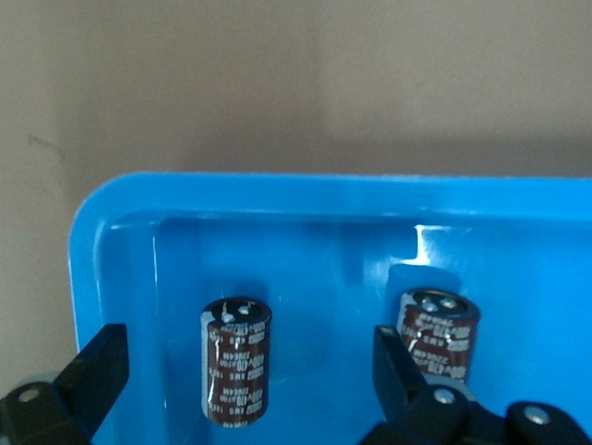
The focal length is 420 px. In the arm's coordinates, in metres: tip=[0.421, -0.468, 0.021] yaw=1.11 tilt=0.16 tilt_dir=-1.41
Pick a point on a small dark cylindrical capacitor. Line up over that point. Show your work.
Small dark cylindrical capacitor: pixel (236, 323)
Spot straight below the gripper: (250, 347)
Error right in the image: about -0.005 m
Error up in the image: about 0.009 m
Image right, in the arm's axes = (cos(yaw), sin(yaw)) = (cos(1.11), sin(1.11)) = (0.445, 0.896)
Image up, in the arm's axes = (-sin(yaw), cos(yaw)) = (-0.896, 0.445)
Move = error right * image right + error up * image up = -0.005 * (0.445, 0.896) + 0.009 * (-0.896, 0.445) = (-0.010, 0.000) m
Goal = tip + move = (0.421, -0.468) + (-0.010, 0.000) = (0.411, -0.468) m
Distance to move = sqrt((-0.010)^2 + 0.000^2) = 0.010 m
Lined up before the move (within 0.02 m)? 0.010 < 0.02, so yes
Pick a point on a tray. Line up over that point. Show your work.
Tray: pixel (329, 248)
Spot straight below the gripper: (250, 347)
Error right in the image: about 0.031 m
Error up in the image: about 0.033 m
Image right, in the arm's axes = (cos(yaw), sin(yaw)) = (cos(1.11), sin(1.11)) = (0.445, 0.896)
Image up, in the arm's axes = (-sin(yaw), cos(yaw)) = (-0.896, 0.445)
Move = error right * image right + error up * image up = 0.031 * (0.445, 0.896) + 0.033 * (-0.896, 0.445) = (-0.016, 0.042) m
Goal = tip + move = (0.421, -0.468) + (-0.016, 0.042) = (0.405, -0.426) m
Distance to move = sqrt((-0.016)^2 + 0.042^2) = 0.045 m
Lined up before the move (within 0.02 m)? 0.045 >= 0.02, so no
